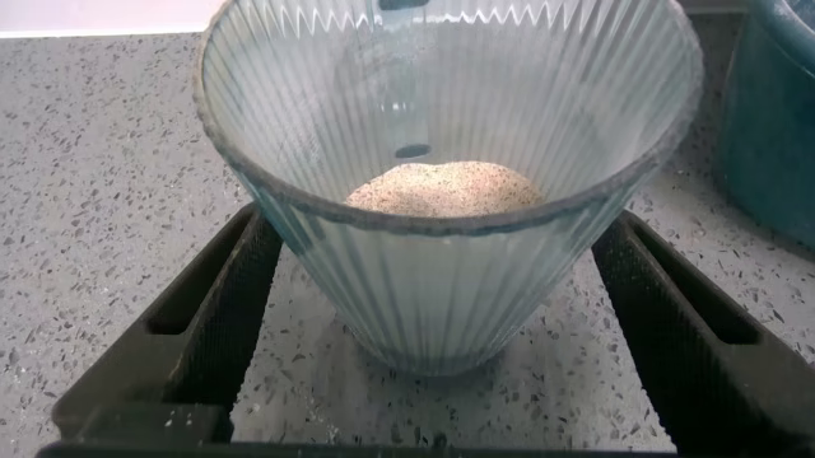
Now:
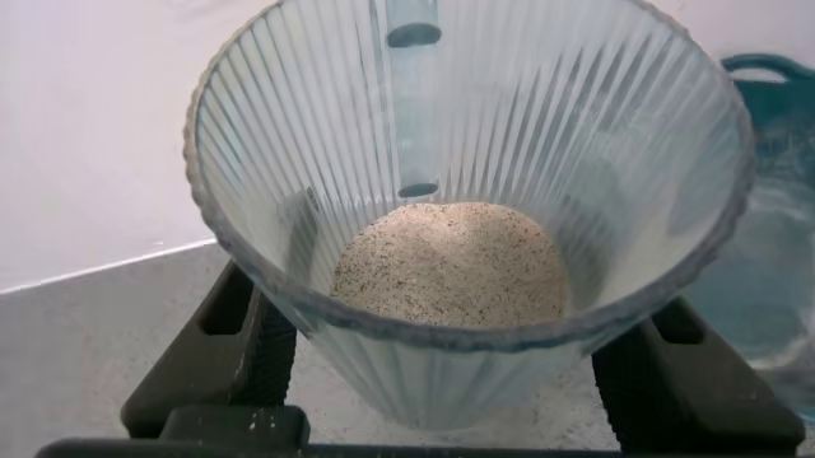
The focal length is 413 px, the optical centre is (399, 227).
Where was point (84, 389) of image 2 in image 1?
out of view
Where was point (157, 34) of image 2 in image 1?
out of view
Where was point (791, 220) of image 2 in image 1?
out of view
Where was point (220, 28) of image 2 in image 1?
out of view
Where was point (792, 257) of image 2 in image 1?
out of view
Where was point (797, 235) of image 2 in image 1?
out of view
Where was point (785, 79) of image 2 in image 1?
out of view
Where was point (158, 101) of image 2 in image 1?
out of view
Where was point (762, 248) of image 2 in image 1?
out of view
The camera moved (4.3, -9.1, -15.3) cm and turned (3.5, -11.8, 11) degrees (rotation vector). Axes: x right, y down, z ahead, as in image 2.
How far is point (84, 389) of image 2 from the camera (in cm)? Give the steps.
In image 1: out of view, so can't triangulate
Depth ≈ 41.3 cm
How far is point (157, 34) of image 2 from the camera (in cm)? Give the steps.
In image 1: out of view, so can't triangulate
Depth ≈ 29.0 cm
